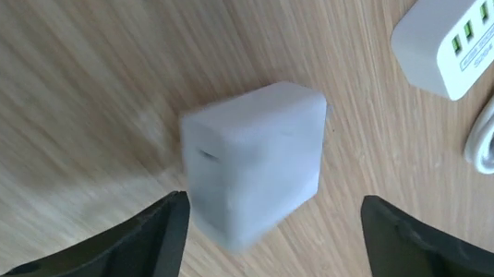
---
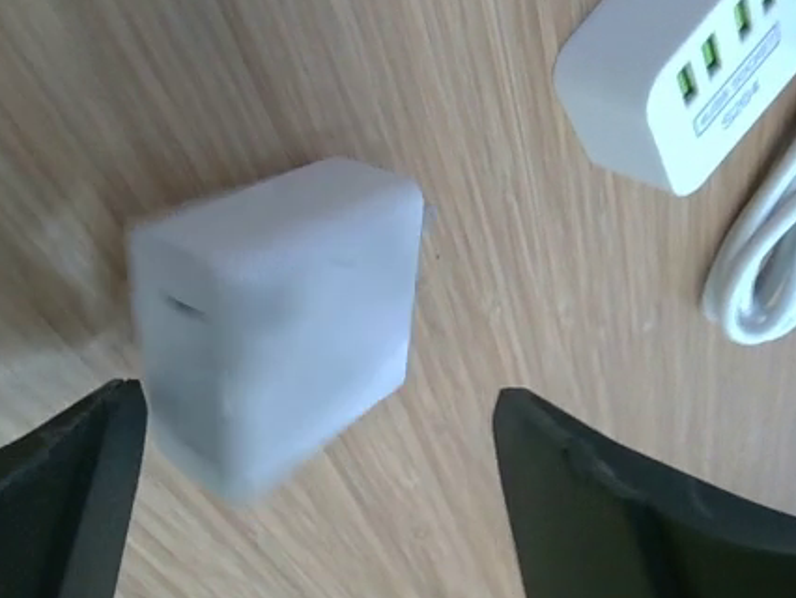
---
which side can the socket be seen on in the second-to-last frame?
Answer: right
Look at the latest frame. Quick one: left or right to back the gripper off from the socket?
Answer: left
